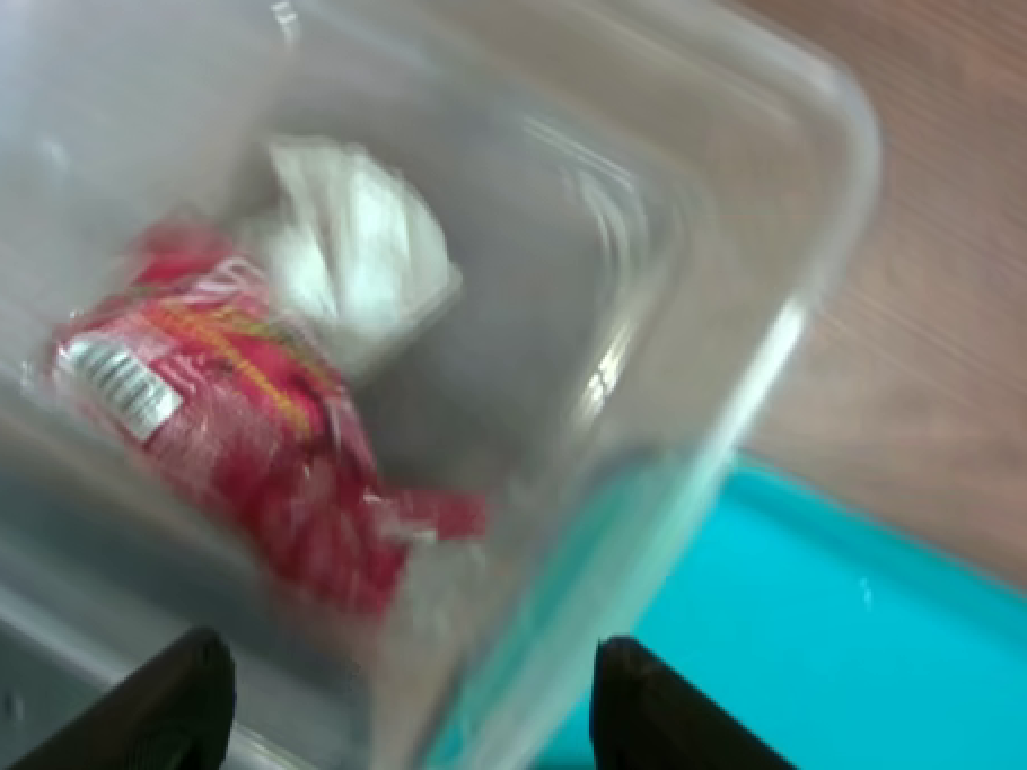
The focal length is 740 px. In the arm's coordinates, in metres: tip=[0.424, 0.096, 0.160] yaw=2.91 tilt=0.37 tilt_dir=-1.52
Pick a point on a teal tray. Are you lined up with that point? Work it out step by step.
Teal tray: pixel (942, 698)
Going straight down, the gripper lands at: (466, 456)
Offset right in the image ≈ 0.165 m
Offset up in the image ≈ -0.079 m
Image right, in the arm's axes = (cos(yaw), sin(yaw)) = (cos(2.91), sin(2.91)) = (-0.973, 0.230)
Image up, in the arm's axes = (-sin(yaw), cos(yaw)) = (-0.230, -0.973)
Move = offset right × image right + offset up × image up = 0.165 × (-0.973, 0.230) + (-0.079) × (-0.230, -0.973) = (-0.142, 0.115) m
Target = tip + move = (0.424, 0.096) + (-0.142, 0.115) = (0.282, 0.211) m
Distance to move = √((-0.142)² + 0.115²) = 0.183 m
Lined up (within 0.02 m)? 0.183 ≥ 0.02, so no
